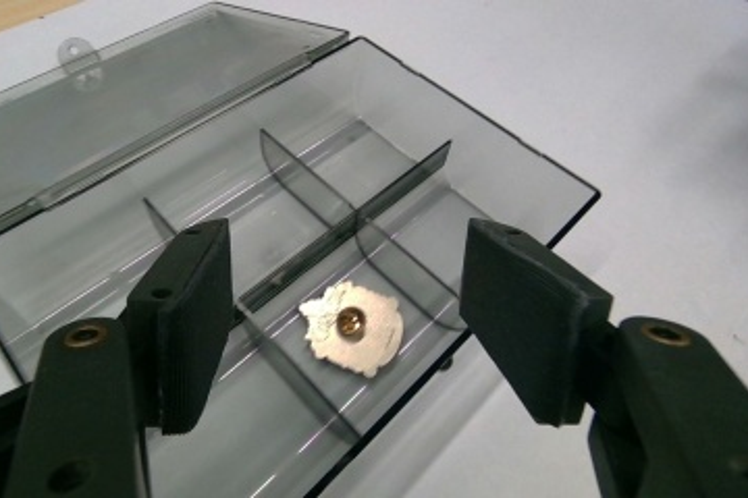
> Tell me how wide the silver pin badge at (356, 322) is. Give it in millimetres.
41 millimetres
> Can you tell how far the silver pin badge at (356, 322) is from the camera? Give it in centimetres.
17.5 centimetres
